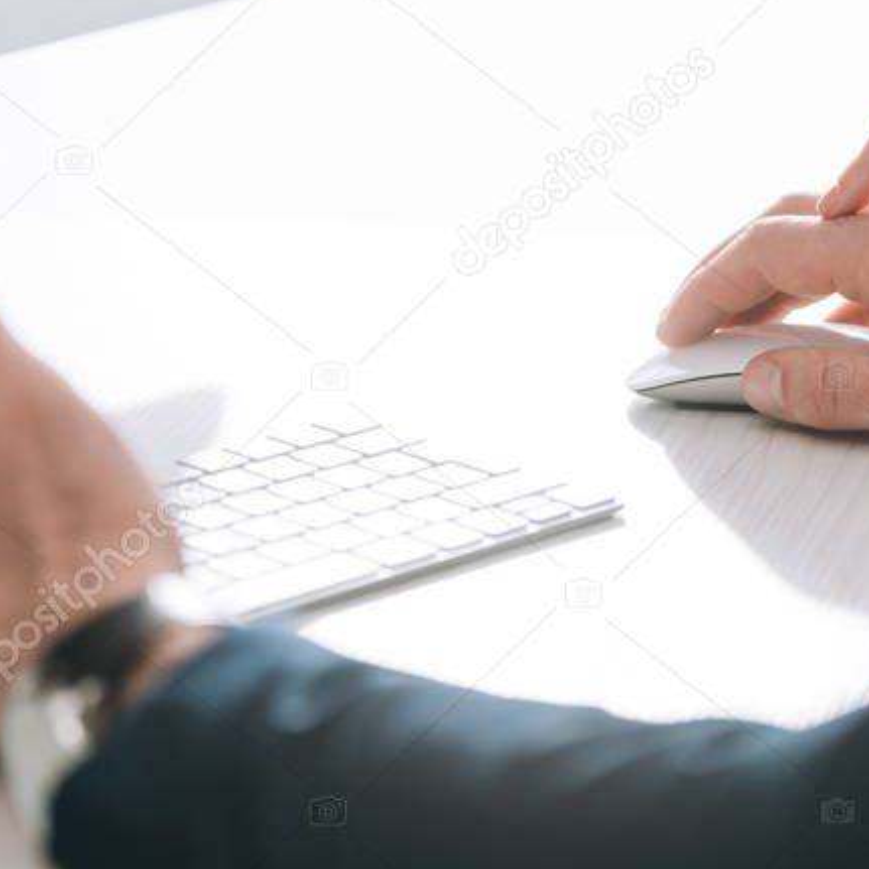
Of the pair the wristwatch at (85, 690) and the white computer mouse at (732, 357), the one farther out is the white computer mouse.
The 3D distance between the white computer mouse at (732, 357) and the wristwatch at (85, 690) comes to 28.4 centimeters.
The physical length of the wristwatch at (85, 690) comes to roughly 6.2 centimeters.
